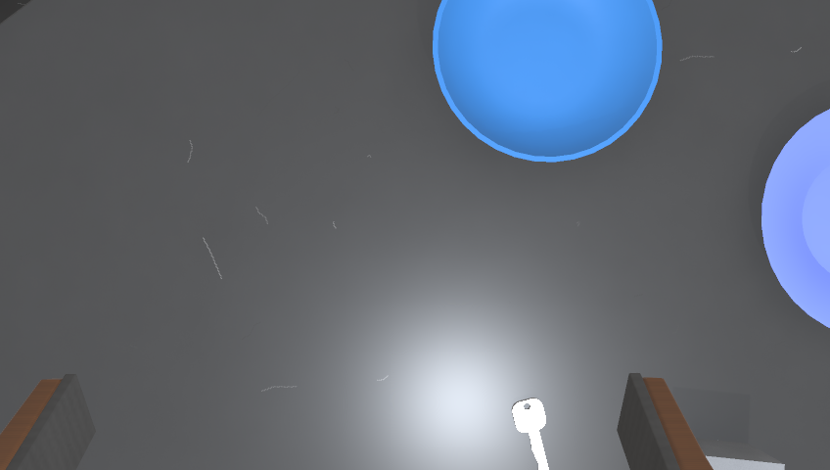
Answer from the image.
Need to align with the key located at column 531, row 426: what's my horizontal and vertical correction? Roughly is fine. Right 8 centimeters / down 22 centimeters.
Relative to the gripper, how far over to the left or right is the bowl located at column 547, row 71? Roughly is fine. Right 9 centimeters.
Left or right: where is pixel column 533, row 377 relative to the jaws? Right.
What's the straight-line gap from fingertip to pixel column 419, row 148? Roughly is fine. 30 centimeters.
